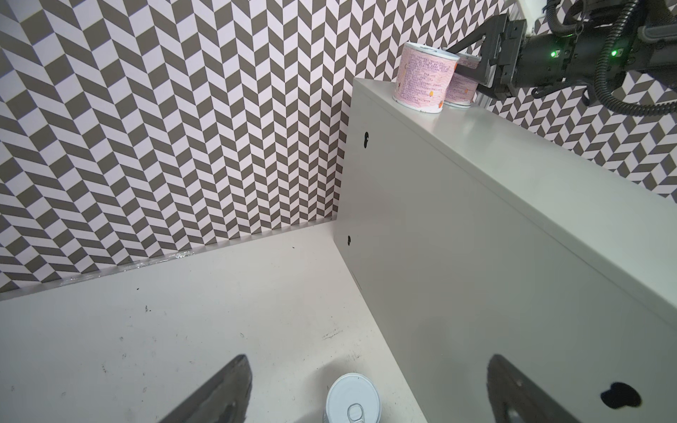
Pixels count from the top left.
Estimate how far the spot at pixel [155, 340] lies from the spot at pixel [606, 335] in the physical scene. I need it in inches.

approximately 22.1 inches

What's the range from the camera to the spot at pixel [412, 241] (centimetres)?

approximately 31.8 centimetres

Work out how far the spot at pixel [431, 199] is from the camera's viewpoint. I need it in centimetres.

approximately 27.5 centimetres

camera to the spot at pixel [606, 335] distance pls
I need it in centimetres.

approximately 13.6 centimetres

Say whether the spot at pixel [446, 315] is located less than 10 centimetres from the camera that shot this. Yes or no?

no

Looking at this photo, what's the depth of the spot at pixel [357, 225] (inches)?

approximately 18.5 inches

